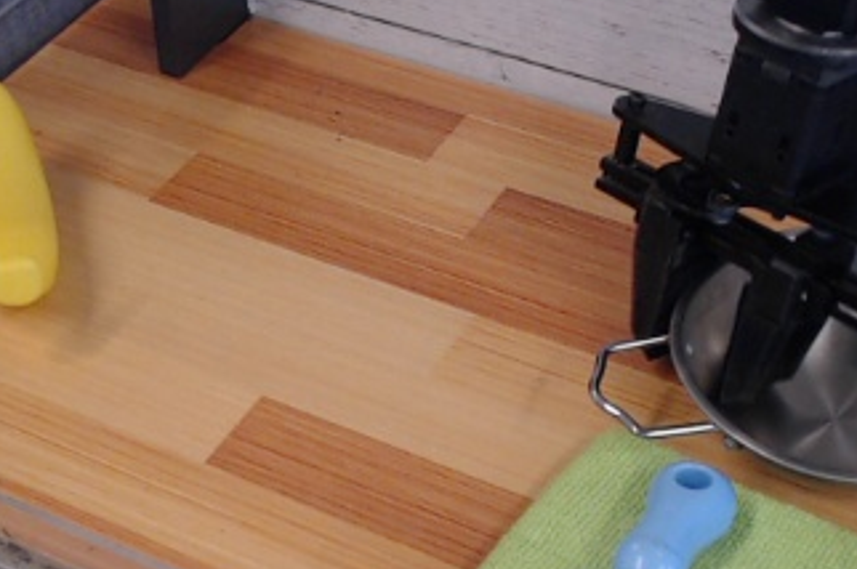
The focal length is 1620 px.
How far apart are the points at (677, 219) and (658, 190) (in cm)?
1.0
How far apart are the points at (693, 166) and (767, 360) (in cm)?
6.0
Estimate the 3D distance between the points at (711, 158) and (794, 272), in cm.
3.9
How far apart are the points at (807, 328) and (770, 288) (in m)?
0.032
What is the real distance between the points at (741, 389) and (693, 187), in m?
0.059
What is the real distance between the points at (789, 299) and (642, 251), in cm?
4.9
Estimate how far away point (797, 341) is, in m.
0.464
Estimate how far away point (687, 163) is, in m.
0.459
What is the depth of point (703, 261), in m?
0.476
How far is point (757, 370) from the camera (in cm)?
44.9
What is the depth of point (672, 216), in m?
0.450
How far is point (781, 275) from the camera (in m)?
0.431
